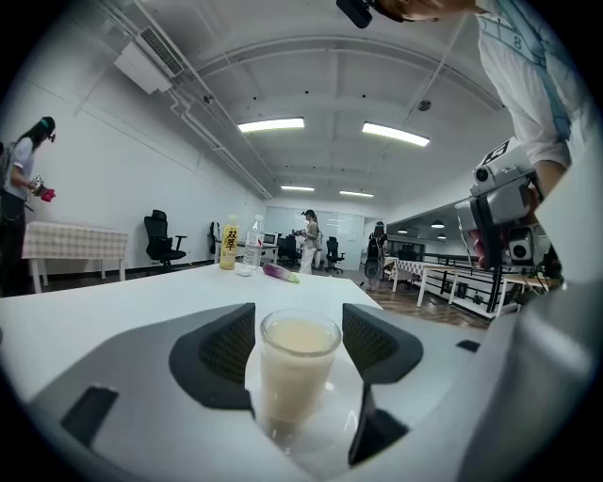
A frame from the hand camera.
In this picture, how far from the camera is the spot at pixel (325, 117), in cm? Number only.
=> 256.4
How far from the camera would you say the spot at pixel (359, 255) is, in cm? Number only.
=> 563.0
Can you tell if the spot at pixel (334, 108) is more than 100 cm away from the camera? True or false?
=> true
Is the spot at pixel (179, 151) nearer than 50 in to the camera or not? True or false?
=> false
